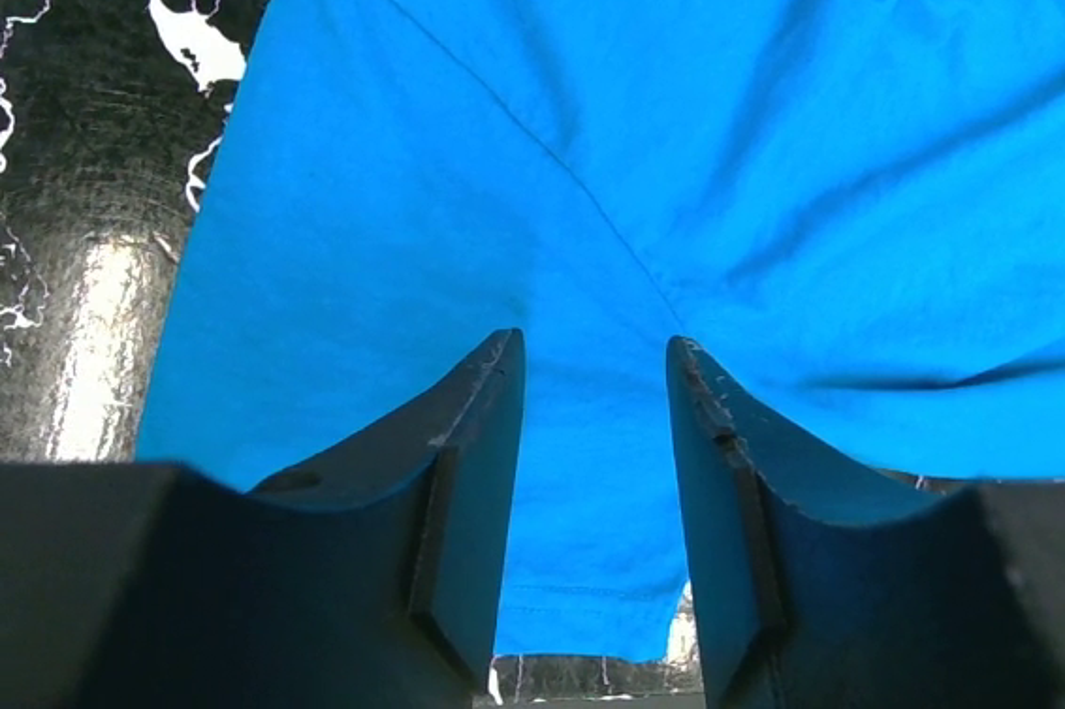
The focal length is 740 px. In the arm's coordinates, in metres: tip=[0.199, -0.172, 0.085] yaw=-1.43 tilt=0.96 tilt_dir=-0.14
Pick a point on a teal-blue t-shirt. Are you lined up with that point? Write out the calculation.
Teal-blue t-shirt: at (817, 93)
Going straight down, the gripper lands at: (504, 338)
Gap right in the image ≈ 0.107 m
Gap up in the image ≈ 0.083 m
Image right, in the arm's axes = (cos(yaw), sin(yaw)) = (cos(-1.43), sin(-1.43)) = (0.140, -0.990)
Image up, in the arm's axes = (-sin(yaw), cos(yaw)) = (0.990, 0.140)
Move = gap right × image right + gap up × image up = 0.107 × (0.140, -0.990) + 0.083 × (0.990, 0.140) = (0.097, -0.094) m
New position = tip + move = (0.199, -0.172) + (0.097, -0.094) = (0.296, -0.266) m
Distance to move = √(0.097² + (-0.094)²) = 0.135 m
Lined up (within 0.02 m)? 0.135 ≥ 0.02, so no
